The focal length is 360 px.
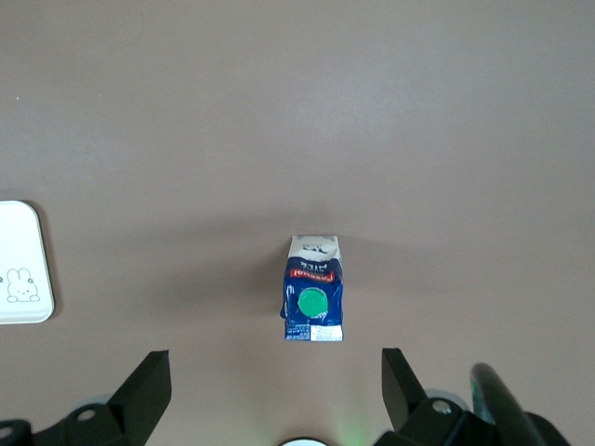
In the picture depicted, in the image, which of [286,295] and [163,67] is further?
[163,67]

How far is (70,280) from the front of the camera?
64.2cm

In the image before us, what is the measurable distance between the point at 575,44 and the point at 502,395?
63.4 cm

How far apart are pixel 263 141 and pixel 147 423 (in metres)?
0.497

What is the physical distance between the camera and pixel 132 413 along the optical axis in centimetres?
11.6

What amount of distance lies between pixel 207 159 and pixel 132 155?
0.415ft

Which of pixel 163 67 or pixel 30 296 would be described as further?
pixel 30 296

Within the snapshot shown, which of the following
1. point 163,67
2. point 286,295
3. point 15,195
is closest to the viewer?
point 286,295

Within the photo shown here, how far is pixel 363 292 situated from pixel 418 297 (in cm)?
9.6

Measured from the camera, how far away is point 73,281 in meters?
0.641

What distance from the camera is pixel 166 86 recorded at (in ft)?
1.867

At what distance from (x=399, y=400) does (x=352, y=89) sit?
1.690 ft

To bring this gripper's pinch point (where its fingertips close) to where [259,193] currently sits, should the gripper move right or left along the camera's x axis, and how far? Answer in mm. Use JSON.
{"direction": "left", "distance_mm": 55}

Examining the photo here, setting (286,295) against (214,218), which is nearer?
(286,295)

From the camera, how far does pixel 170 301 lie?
64.3 cm

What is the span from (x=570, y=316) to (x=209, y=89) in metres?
0.720

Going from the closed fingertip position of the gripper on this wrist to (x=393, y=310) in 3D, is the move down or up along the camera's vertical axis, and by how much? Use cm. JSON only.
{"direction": "down", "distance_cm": 9.2}

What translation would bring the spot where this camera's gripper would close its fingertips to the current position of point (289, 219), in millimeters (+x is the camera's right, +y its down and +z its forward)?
(-6, -68, 441)

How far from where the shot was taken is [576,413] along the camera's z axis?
656mm

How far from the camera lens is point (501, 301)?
618mm

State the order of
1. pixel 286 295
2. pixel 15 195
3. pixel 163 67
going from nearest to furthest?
pixel 286 295, pixel 163 67, pixel 15 195

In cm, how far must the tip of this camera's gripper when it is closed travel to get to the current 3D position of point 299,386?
55.8

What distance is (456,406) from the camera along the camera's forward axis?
0.106m

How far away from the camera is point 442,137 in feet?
1.863

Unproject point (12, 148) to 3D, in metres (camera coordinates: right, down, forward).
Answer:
(-0.482, -0.128, 0.598)

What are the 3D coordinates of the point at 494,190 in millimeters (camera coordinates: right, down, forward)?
(316, -56, 581)

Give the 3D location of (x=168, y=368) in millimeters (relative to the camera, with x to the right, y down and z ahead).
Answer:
(-56, 61, 153)
